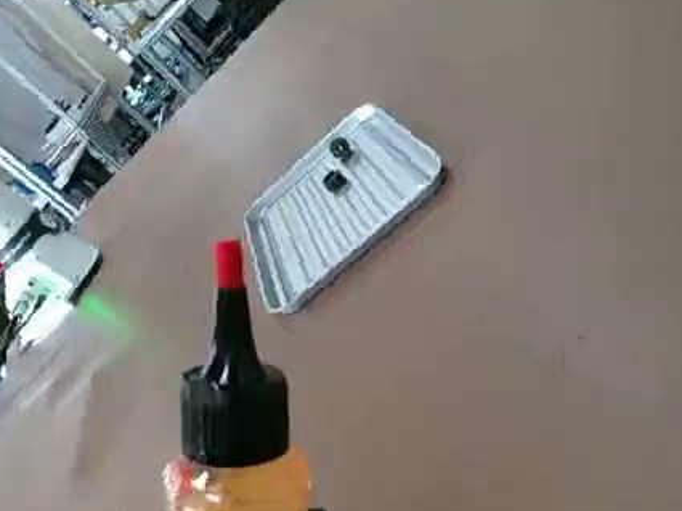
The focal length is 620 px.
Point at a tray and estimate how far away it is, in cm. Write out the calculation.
Position in the image: (366, 214)
Edge pixels: (255, 274), (411, 135)
Size in the image = sqrt((411 - 255)^2 + (274 - 135)^2) = 209 px
Physical size: about 20.0 cm
Depth = focal length * physical size / size in the image = 620 * 20.0 / 209 = 59.3 cm
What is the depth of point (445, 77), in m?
0.638
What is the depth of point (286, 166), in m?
0.802
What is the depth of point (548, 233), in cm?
39.1
